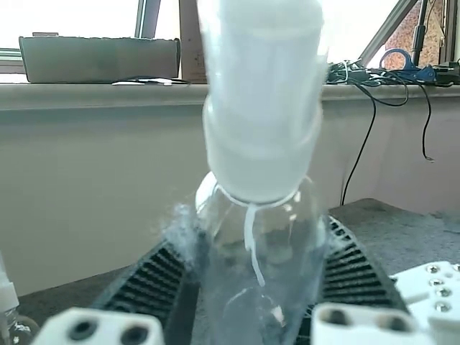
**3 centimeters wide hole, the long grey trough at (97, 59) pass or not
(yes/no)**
No.

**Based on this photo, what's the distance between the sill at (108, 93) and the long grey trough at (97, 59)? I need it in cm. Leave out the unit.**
4.5

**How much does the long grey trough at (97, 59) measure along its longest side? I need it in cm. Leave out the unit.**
20.2

